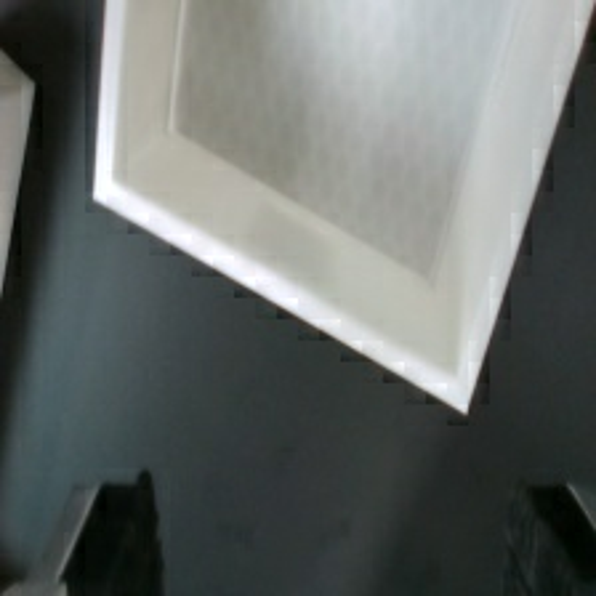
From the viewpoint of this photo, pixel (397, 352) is 4.7in away.
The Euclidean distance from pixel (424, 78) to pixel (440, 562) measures 4.5in.
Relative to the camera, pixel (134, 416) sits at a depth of 7.0in.
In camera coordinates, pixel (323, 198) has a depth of 5.9in.
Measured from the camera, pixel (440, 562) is 7.0in away.
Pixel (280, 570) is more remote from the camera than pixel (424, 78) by 2.0in.
